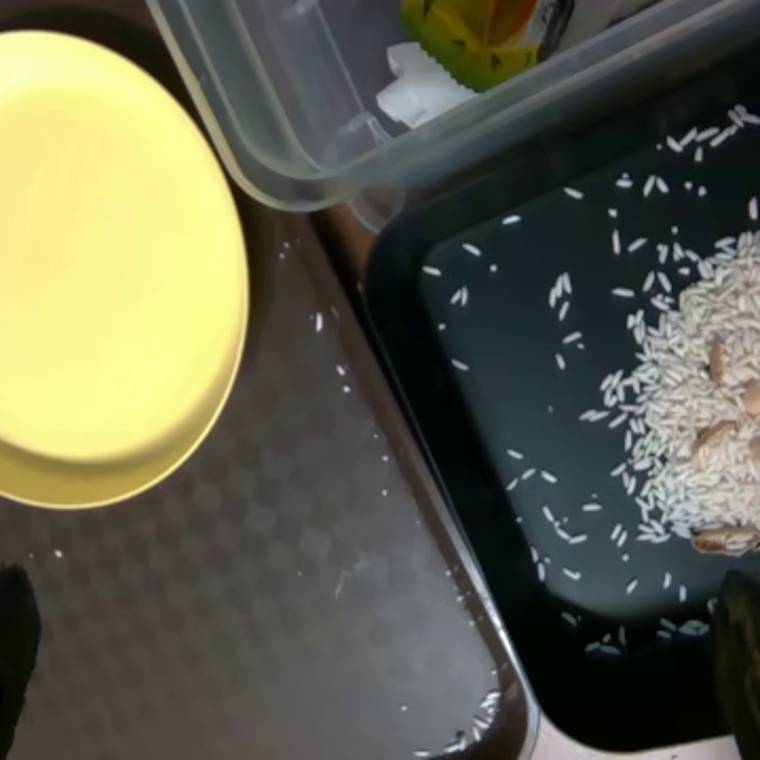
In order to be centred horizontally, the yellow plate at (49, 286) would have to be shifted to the right.
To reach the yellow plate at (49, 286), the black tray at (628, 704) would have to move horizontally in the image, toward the left.
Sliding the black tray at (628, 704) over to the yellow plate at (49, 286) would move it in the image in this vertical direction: up.
